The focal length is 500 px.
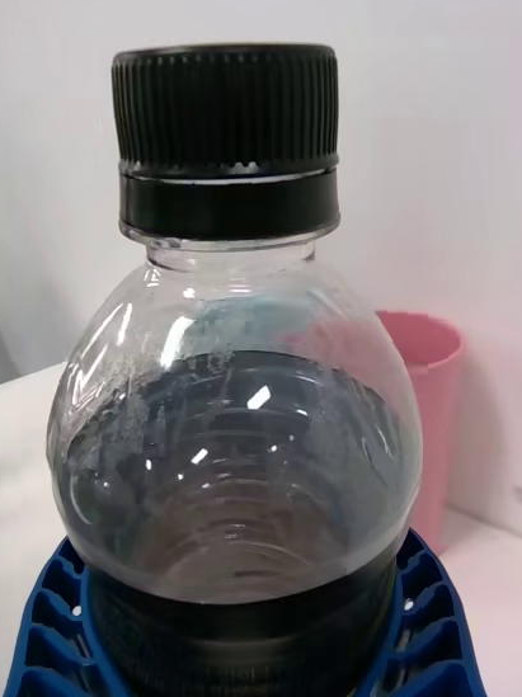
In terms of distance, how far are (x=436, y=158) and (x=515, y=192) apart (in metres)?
0.077

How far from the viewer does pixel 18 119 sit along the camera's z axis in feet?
3.315

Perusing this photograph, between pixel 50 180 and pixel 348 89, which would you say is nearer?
pixel 348 89

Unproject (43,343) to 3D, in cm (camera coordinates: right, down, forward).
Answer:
(-59.0, -1.4, 133.2)

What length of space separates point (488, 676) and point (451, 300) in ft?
1.051

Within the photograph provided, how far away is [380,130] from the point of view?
49.2cm

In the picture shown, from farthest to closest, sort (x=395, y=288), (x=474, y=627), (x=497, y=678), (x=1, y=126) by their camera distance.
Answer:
(x=1, y=126) → (x=395, y=288) → (x=474, y=627) → (x=497, y=678)

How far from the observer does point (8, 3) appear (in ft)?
2.938

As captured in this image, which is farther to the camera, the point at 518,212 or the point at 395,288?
the point at 395,288

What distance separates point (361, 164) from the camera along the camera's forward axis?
20.34 inches

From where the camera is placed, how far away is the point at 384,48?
46.5 cm

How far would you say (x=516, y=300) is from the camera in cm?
45.3

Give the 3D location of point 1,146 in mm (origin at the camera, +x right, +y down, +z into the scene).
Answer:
(-583, -455, 1105)

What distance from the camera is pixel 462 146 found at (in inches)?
17.52

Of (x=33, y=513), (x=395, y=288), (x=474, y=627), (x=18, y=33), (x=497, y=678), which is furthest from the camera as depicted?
(x=18, y=33)

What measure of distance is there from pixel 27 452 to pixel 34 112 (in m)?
0.660

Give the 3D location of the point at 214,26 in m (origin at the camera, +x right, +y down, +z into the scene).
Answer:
(-0.055, -0.378, 0.591)

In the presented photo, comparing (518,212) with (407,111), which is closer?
(518,212)

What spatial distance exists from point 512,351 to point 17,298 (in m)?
1.285

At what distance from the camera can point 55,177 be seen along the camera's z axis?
0.985 metres

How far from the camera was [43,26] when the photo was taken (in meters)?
0.839

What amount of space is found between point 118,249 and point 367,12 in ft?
1.893

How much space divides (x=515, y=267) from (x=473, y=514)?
0.271 metres
